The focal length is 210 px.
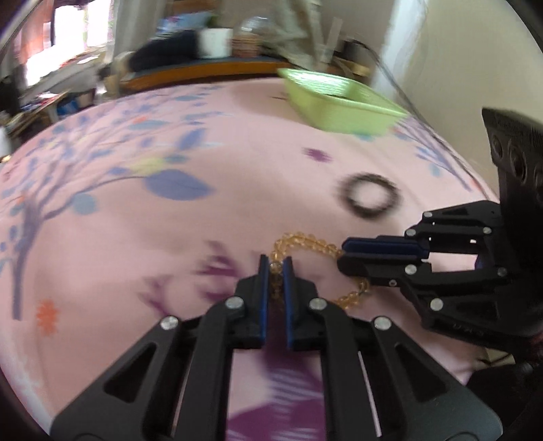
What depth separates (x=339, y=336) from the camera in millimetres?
61

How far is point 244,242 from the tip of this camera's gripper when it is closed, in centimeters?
2.6

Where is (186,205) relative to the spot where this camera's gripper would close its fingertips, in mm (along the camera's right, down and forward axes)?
(-67, -41, 20)

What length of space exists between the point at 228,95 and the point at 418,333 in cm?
40.9

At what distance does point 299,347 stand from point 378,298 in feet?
0.269

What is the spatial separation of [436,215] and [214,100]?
1.103ft

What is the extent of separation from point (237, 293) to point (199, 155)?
14.9 centimetres

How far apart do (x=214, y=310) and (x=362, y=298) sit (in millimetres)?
96

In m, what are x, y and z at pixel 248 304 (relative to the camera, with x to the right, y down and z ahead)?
(-0.011, 0.038, 0.081)

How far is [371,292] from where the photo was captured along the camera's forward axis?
124 mm

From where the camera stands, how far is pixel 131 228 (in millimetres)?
129

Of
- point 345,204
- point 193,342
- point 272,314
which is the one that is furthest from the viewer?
point 345,204

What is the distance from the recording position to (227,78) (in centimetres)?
40.5

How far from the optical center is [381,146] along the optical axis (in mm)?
258

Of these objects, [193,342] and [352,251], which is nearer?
[193,342]

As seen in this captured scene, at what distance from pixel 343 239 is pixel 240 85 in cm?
37.7

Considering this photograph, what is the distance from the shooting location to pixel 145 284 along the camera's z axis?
107mm

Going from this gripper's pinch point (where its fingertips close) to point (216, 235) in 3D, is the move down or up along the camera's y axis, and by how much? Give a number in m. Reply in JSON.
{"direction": "up", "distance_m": 0.020}

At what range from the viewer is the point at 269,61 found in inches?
16.33

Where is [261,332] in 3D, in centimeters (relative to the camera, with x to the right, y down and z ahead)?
(-0.5, 4.3, 6.8)

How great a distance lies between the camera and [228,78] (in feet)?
1.329

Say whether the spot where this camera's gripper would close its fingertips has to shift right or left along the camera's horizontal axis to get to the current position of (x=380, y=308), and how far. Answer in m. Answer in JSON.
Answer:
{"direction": "right", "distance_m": 0.071}

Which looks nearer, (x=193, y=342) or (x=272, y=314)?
(x=193, y=342)

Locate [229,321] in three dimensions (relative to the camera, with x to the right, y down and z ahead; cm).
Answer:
(-1.7, 4.1, 7.1)

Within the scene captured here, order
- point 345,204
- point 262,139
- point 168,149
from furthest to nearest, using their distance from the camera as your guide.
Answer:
point 262,139 → point 168,149 → point 345,204

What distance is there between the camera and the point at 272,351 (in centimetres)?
9.6

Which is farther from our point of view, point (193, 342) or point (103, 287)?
point (103, 287)
